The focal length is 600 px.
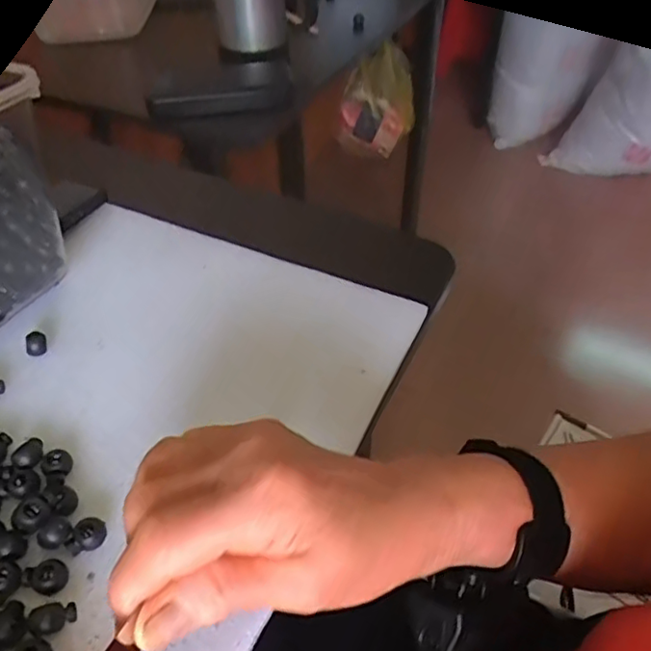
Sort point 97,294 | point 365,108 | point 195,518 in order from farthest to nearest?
point 365,108 → point 97,294 → point 195,518

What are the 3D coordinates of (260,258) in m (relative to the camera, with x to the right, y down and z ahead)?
(-0.049, -0.050, 0.449)

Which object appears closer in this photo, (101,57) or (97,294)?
(97,294)

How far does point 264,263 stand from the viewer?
44.6 cm

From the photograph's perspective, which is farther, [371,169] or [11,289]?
[371,169]

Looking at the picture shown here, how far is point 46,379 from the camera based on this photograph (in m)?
0.369

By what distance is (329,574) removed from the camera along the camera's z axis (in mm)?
218

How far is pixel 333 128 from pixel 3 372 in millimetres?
1003

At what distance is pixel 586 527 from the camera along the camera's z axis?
11.50 inches

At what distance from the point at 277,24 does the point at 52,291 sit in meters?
0.445

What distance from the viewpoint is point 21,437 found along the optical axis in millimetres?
344

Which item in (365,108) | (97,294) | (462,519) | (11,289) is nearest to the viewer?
(462,519)

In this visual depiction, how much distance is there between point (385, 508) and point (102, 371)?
0.217 meters

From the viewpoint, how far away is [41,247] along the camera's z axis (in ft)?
1.282

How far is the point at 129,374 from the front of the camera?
373 millimetres

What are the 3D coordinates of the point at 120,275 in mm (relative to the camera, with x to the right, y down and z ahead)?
(-149, -36, 437)

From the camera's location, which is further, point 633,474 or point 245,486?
point 633,474

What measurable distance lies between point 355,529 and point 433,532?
44 millimetres

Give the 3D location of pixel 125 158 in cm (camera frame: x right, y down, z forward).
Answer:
(-20.9, -17.5, 62.9)

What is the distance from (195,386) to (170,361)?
24 mm

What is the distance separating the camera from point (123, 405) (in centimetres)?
35.7

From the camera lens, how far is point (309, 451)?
0.852 ft

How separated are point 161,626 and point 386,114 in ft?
3.708
